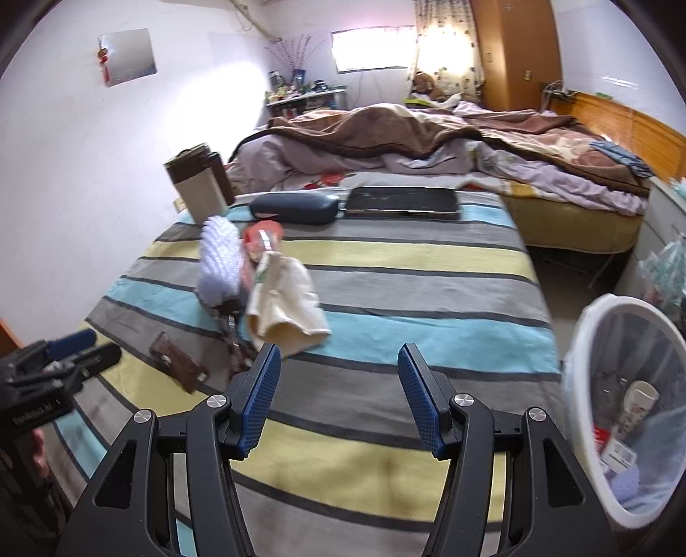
front-most of pixel (464, 311), pixel (251, 143) = pixel (464, 311)
farther target (pixel (311, 500), pixel (472, 387)) = pixel (472, 387)
pixel (299, 148) range from camera = 28.9 inches
pixel (251, 143) distance from pixel (273, 467) = 32.3 inches
farther object (pixel (442, 314) | pixel (273, 467)) = pixel (442, 314)
distance pixel (464, 311) to pixel (311, 500) = 6.8 inches
